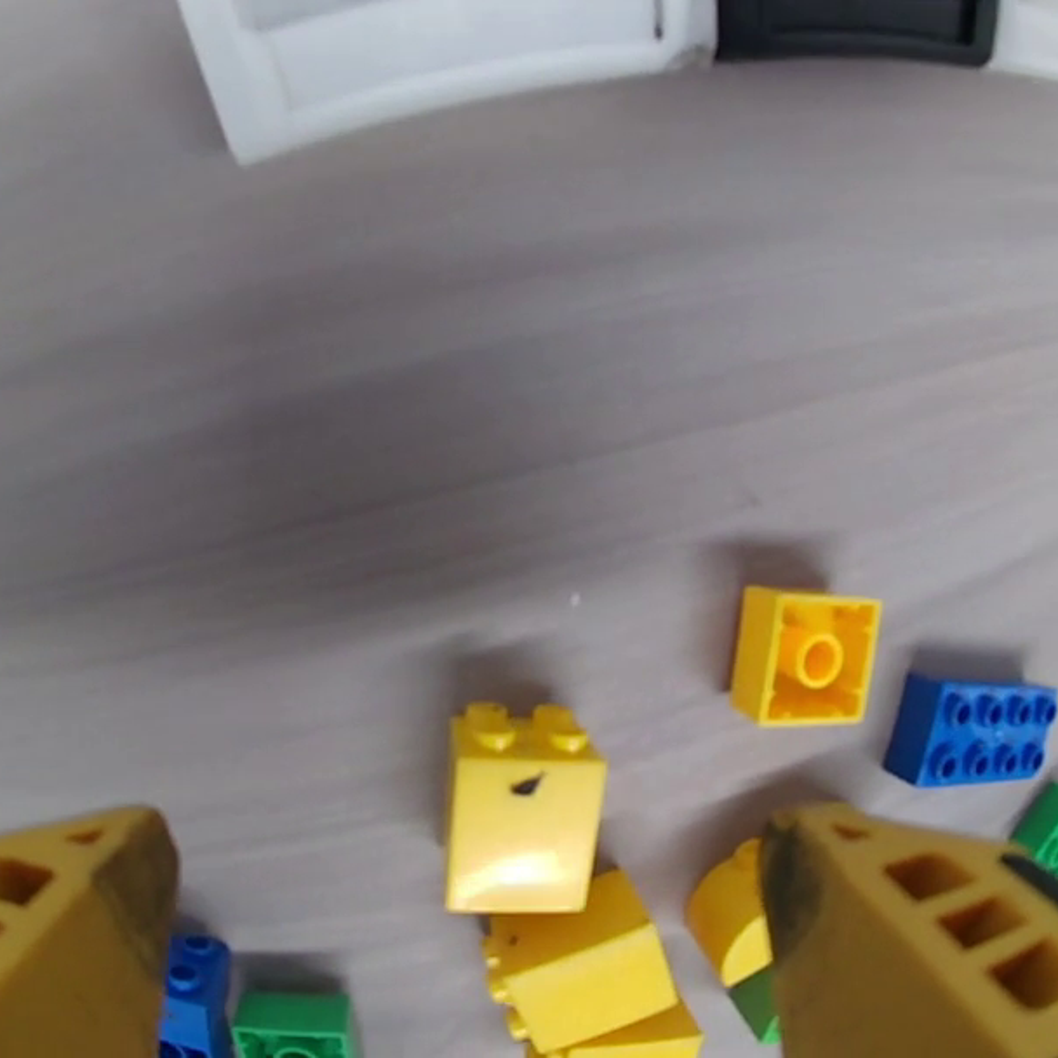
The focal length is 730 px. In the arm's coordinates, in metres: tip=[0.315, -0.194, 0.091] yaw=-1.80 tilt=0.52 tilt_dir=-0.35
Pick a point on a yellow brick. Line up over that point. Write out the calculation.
Yellow brick: pixel (528, 780)
Going straight down, the gripper lands at: (442, 732)
Gap right in the picture ≈ 0.017 m
Gap up in the picture ≈ -0.007 m
Picture right, in the arm's axes = (cos(yaw), sin(yaw)) = (cos(-1.80), sin(-1.80)) = (-0.227, -0.974)
Picture up, in the arm's axes = (-sin(yaw), cos(yaw)) = (0.974, -0.227)
Move = gap right · picture right + gap up · picture up = 0.017 · (-0.227, -0.974) + (-0.007) · (0.974, -0.227) = (-0.011, -0.015) m
Target = tip + move = (0.315, -0.194) + (-0.011, -0.015) = (0.304, -0.209) m
Distance to move = √((-0.011)² + (-0.015)²) = 0.019 m
Lined up before the move (within 0.02 m)? 0.019 < 0.02, so yes
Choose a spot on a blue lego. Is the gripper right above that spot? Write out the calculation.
Blue lego: pixel (963, 733)
Going straight down, the gripper lands at: (442, 732)
Gap right in the picture ≈ 0.152 m
Gap up in the picture ≈ -0.016 m
Picture right, in the arm's axes = (cos(yaw), sin(yaw)) = (cos(-1.80), sin(-1.80)) = (-0.227, -0.974)
Picture up, in the arm's axes = (-sin(yaw), cos(yaw)) = (0.974, -0.227)
Move = gap right · picture right + gap up · picture up = 0.152 · (-0.227, -0.974) + (-0.016) · (0.974, -0.227) = (-0.050, -0.144) m
Target = tip + move = (0.315, -0.194) + (-0.050, -0.144) = (0.265, -0.338) m
Distance to move = √((-0.050)² + (-0.144)²) = 0.152 m
Lined up (within 0.02 m)? 0.152 ≥ 0.02, so no
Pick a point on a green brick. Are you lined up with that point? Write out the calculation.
Green brick: pixel (277, 1022)
Going straight down, the gripper lands at: (442, 732)
Gap right in the picture ≈ -0.045 m
Gap up in the picture ≈ -0.089 m
Picture right, in the arm's axes = (cos(yaw), sin(yaw)) = (cos(-1.80), sin(-1.80)) = (-0.227, -0.974)
Picture up, in the arm's axes = (-sin(yaw), cos(yaw)) = (0.974, -0.227)
Move = gap right · picture right + gap up · picture up = -0.045 · (-0.227, -0.974) + (-0.089) · (0.974, -0.227) = (-0.076, 0.064) m
Target = tip + move = (0.315, -0.194) + (-0.076, 0.064) = (0.239, -0.130) m
Distance to move = √((-0.076)² + 0.064²) = 0.099 m
Lined up (within 0.02 m)? 0.099 ≥ 0.02, so no
